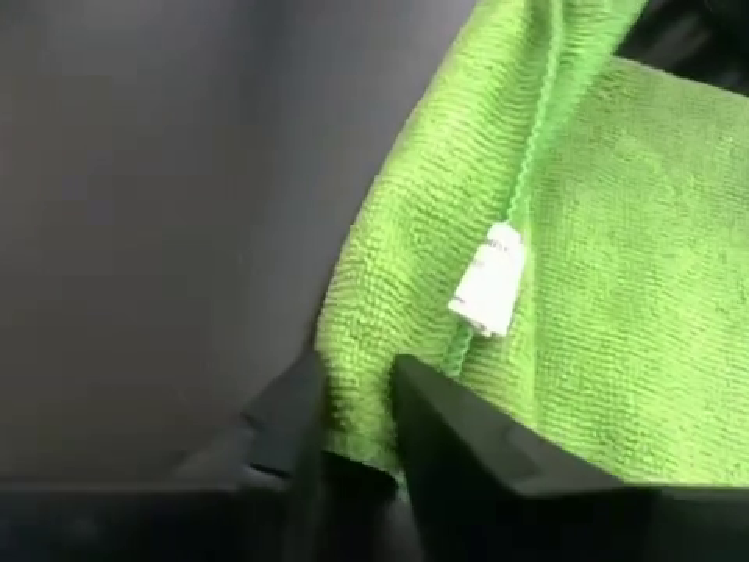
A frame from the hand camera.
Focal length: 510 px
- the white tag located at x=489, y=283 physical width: 14 millimetres
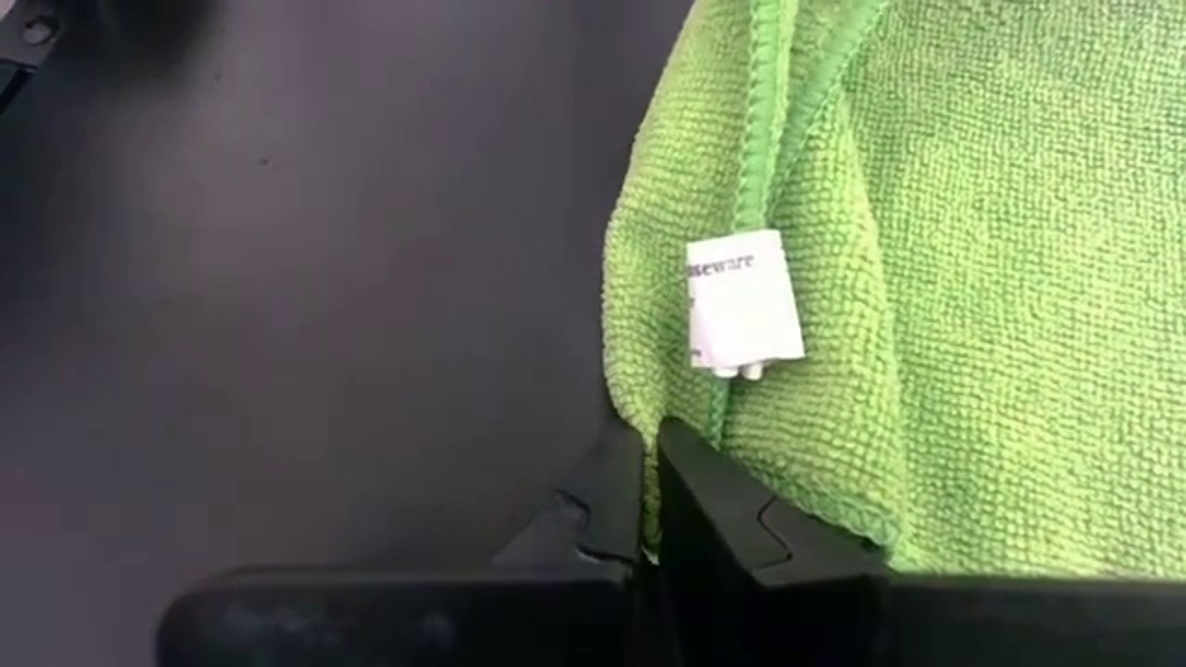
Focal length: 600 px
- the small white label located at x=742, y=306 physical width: 18 millimetres
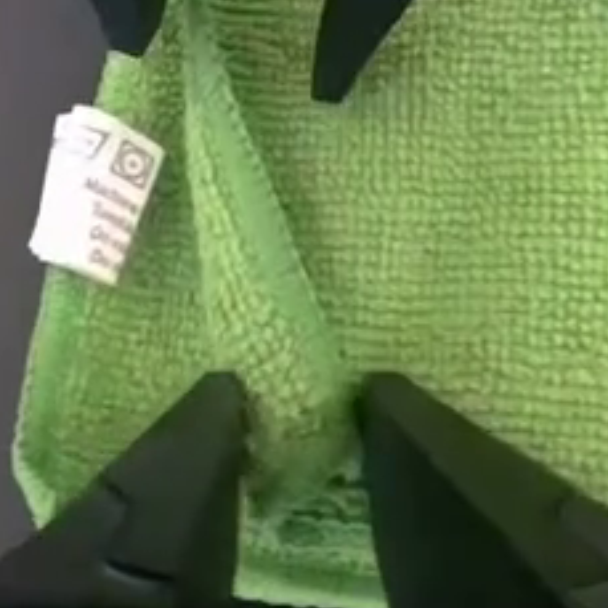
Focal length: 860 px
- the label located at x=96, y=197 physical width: 14 millimetres
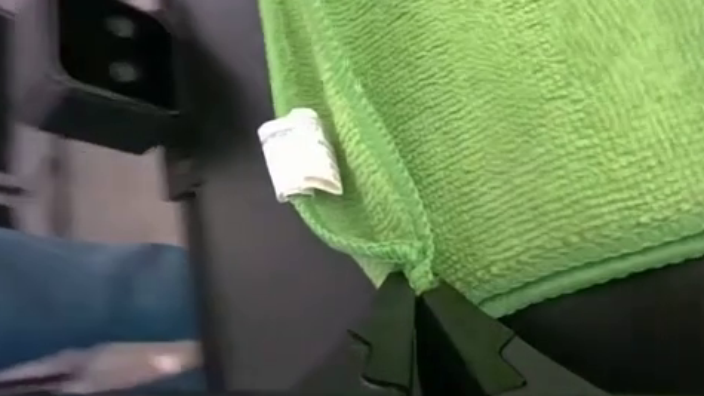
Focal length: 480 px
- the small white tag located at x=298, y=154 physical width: 17 millimetres
